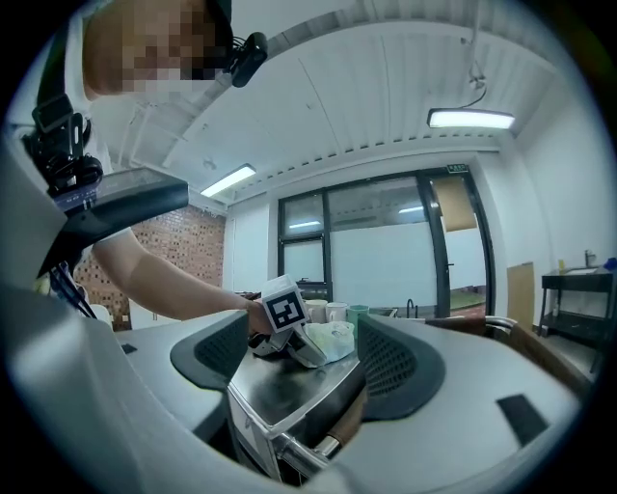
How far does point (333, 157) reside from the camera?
6.902 ft

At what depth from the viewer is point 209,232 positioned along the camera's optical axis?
2771mm

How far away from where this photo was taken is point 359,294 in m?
2.086

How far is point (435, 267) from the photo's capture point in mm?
1672

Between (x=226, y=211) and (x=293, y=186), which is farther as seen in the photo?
(x=226, y=211)

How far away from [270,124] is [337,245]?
6.455ft

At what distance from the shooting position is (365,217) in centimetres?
221.4

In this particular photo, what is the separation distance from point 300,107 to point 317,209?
63.42 inches

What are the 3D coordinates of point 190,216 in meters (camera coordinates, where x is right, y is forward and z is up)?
(-2.313, 2.391, 0.529)

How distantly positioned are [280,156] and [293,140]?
1.283ft

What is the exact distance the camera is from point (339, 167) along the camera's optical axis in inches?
80.99

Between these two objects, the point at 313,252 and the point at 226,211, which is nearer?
the point at 313,252

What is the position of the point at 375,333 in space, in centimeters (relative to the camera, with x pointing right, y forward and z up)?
(3.5, 6.4, -4.7)

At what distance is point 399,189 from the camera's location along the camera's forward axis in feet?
6.680

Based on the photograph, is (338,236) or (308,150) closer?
(308,150)

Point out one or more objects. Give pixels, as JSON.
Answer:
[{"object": "pack", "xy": [333, 341]}]

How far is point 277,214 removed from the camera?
111.10 inches

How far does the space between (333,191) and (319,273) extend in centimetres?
146.4
